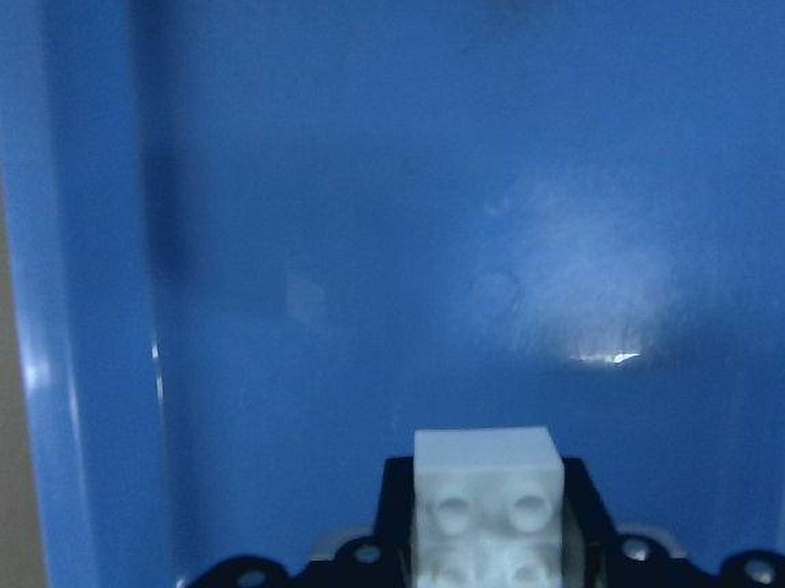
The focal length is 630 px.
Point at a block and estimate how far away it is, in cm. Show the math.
Location: (487, 484)
Edges: (416, 508), (561, 508)
Span in pixels = 561 - 416 = 145 px
Real span ≈ 3.2 cm
Depth = focal length × real span / span in pixels = 630 × 3.2 / 145 = 13.9 cm
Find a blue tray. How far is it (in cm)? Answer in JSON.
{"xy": [350, 192], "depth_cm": 18.3}
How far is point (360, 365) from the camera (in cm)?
19.3
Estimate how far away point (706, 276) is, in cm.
20.0
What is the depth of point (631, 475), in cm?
21.1
